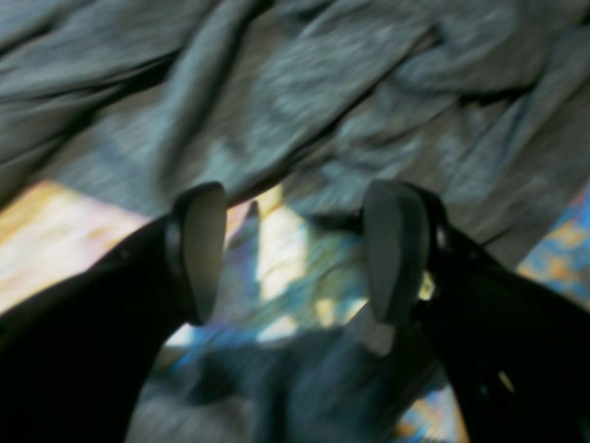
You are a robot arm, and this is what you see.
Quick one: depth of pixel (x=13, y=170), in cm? 16.3 centimeters
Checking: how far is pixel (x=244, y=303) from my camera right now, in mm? 159 millimeters
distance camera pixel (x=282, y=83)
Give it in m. 0.167 meters
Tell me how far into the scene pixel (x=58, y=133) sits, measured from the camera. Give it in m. 0.163 meters
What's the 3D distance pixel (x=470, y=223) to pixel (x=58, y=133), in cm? 19.6 centimeters
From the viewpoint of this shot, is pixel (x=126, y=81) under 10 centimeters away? no
